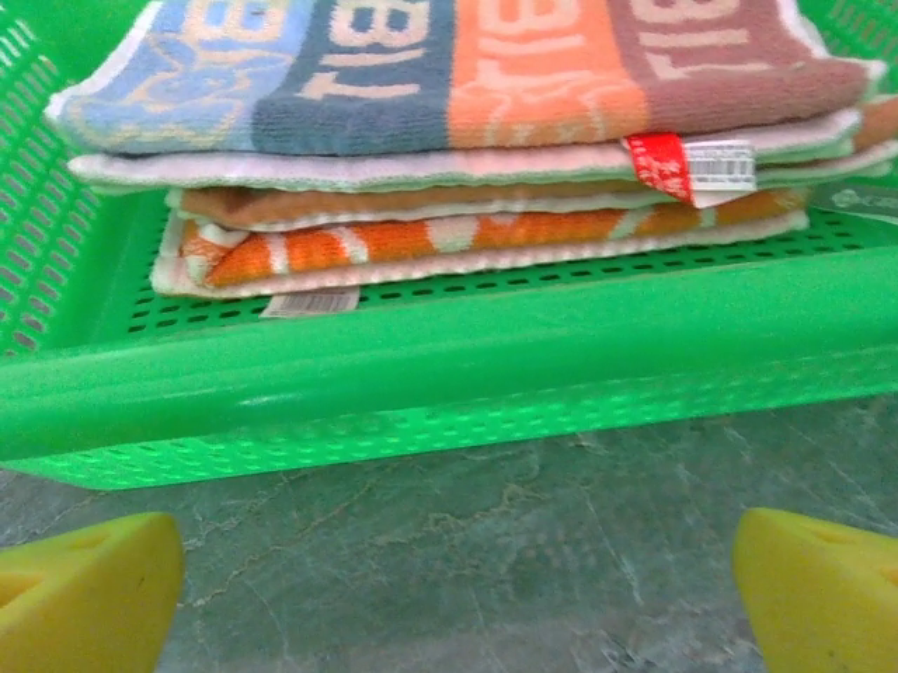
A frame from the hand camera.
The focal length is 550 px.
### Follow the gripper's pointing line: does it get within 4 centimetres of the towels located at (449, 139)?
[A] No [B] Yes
A

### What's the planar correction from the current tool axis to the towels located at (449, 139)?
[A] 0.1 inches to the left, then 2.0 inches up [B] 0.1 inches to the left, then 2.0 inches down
A

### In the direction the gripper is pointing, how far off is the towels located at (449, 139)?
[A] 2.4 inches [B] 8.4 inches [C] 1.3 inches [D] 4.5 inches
D

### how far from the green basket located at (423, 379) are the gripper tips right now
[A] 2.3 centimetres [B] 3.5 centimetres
B

